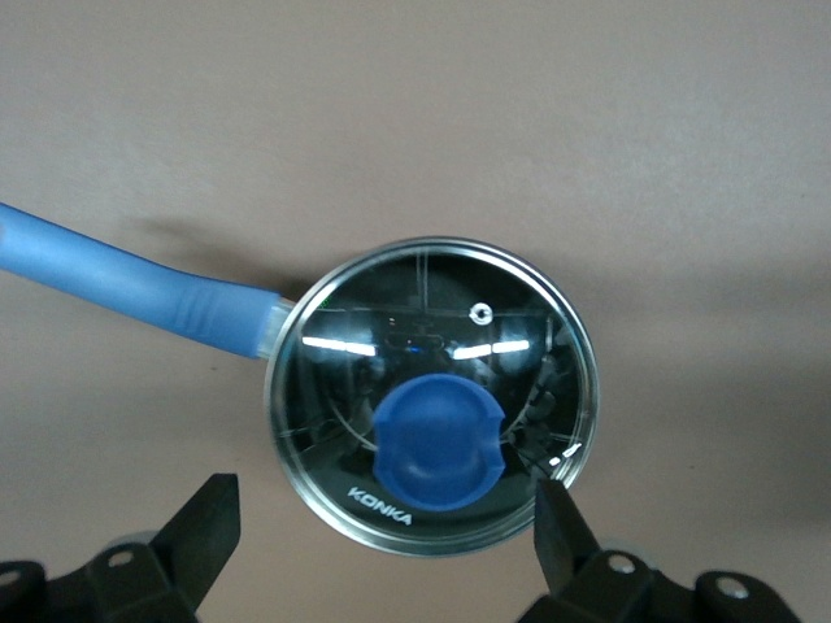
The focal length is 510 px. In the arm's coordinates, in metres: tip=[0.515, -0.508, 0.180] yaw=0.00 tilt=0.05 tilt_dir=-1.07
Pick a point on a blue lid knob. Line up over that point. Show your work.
Blue lid knob: at (439, 461)
Where the gripper would land: (392, 446)
Offset right in the picture ~ 0.020 m
Offset up in the picture ~ -0.009 m
Picture right, in the arm's axes = (cos(yaw), sin(yaw)) = (cos(0.00), sin(0.00)) = (1.000, 0.000)
Picture up, in the arm's axes = (-sin(yaw), cos(yaw)) = (0.000, 1.000)
Move = offset right * picture right + offset up * picture up = 0.020 * (1.000, 0.000) + (-0.009) * (0.000, 1.000) = (0.020, -0.009) m
Target = tip + move = (0.515, -0.508) + (0.020, -0.009) = (0.535, -0.517) m
Distance to move = sqrt(0.020**2 + (-0.009)**2) = 0.022 m
Already lined up (within 0.02 m)? 0.022 >= 0.02, so no
